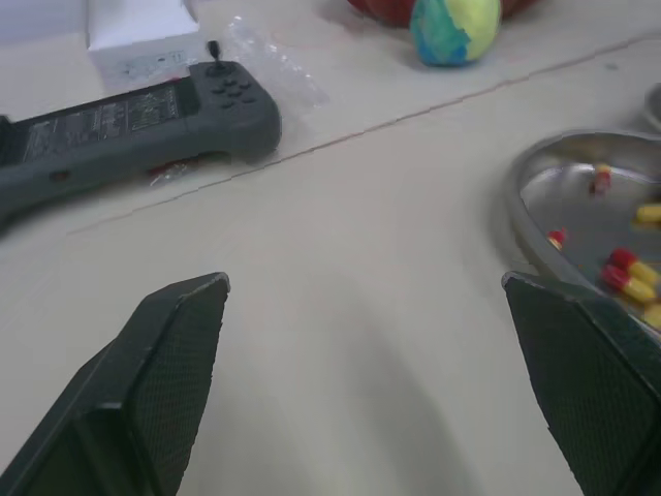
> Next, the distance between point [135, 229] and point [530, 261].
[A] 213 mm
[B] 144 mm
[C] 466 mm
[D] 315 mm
[A]
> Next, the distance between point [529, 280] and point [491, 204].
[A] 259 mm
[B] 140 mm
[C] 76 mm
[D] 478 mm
[B]
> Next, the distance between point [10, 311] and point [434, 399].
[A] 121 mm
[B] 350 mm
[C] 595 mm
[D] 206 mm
[D]
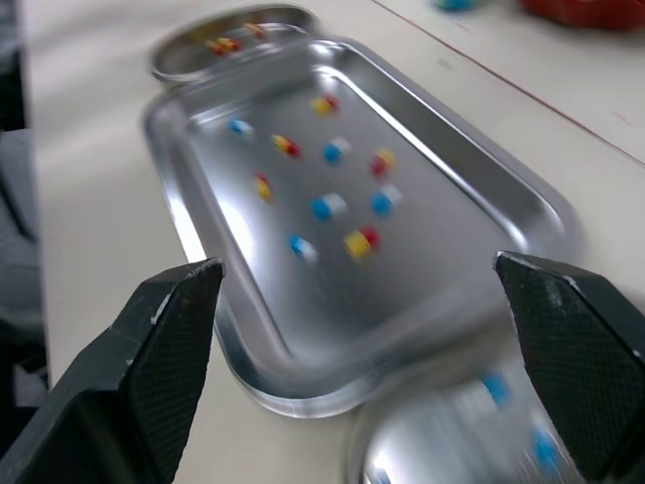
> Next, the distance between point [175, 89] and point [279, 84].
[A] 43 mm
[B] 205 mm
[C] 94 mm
[C]
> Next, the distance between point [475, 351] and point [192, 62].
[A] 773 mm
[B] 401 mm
[B]
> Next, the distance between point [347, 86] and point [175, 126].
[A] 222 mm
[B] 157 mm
[B]
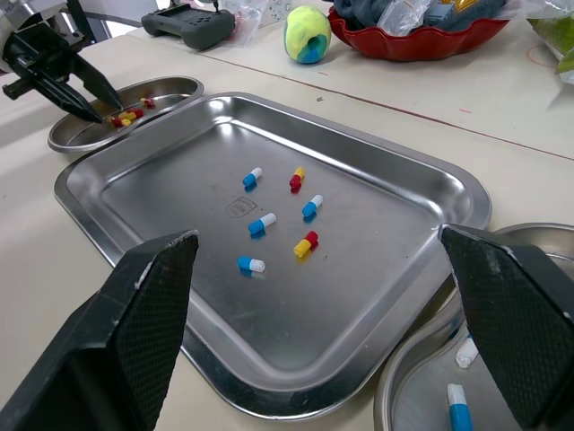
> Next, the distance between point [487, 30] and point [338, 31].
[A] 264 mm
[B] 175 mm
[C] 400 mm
[B]
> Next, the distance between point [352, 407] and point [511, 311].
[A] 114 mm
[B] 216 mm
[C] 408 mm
[A]
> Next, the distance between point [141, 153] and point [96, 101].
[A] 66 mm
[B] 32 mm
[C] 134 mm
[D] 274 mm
[C]
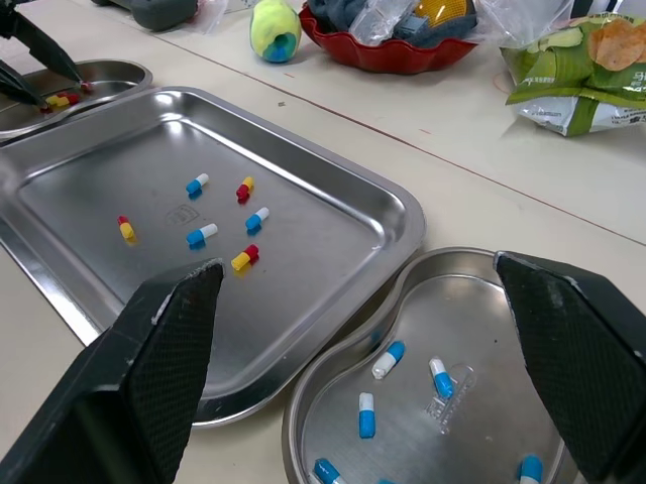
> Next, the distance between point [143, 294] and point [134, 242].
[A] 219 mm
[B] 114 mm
[A]
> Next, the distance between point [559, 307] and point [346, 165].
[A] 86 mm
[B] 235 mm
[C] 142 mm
[B]
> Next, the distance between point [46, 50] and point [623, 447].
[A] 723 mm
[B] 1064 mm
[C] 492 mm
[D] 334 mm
[C]
